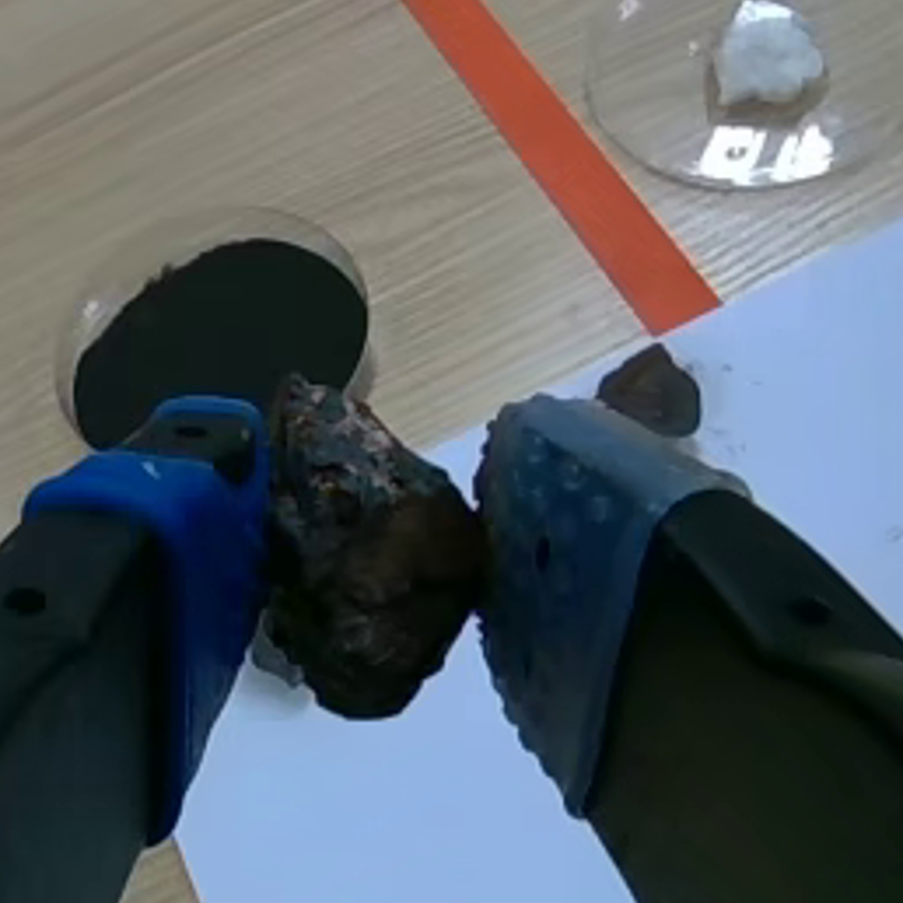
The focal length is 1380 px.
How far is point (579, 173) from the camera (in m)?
0.38
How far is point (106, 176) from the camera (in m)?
0.42
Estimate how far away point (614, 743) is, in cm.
12.1
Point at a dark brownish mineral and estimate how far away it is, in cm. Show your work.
Location: (365, 572)
Edges: (271, 545), (488, 555)
Span in the image = sqrt((488 - 271)^2 + (555 - 545)^2) = 217 px
True span ≈ 2.2 cm
Depth = focal length * true span / span in the image = 1380 * 2.2 / 217 = 14.0 cm
